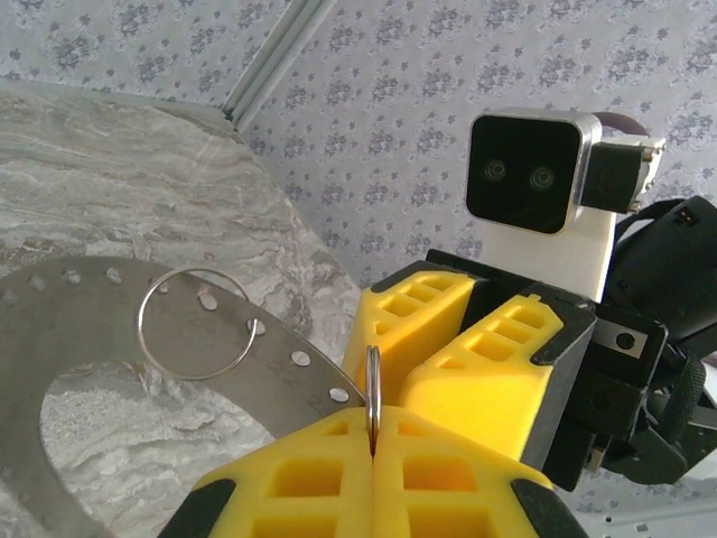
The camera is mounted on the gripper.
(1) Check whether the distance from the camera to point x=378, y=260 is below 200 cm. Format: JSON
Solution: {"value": true}
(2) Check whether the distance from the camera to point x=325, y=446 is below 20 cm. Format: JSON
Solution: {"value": true}
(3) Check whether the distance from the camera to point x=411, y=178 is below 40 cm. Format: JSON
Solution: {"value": false}
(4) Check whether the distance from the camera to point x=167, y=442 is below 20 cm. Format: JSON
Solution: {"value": false}
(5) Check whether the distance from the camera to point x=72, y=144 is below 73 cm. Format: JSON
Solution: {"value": true}
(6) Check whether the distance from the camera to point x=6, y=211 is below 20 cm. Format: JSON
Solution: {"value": false}
